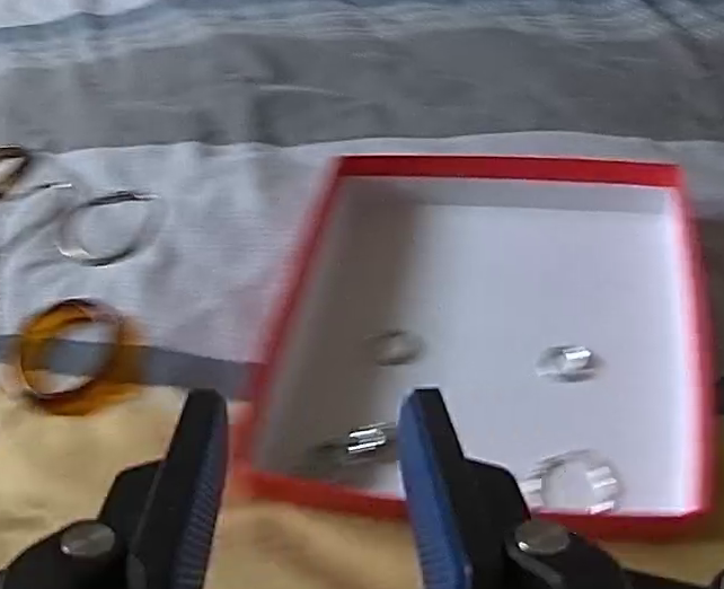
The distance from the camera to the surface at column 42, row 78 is 61.2 centimeters.
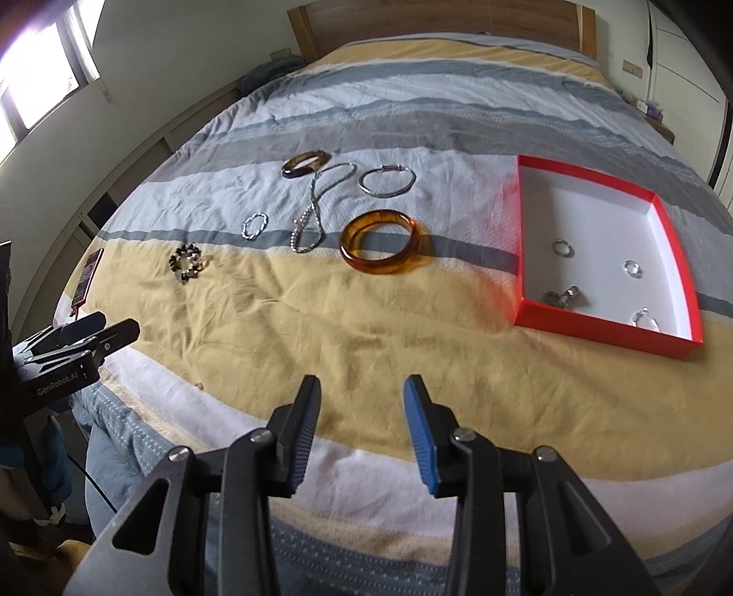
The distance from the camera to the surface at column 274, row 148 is 47.2 centimeters.
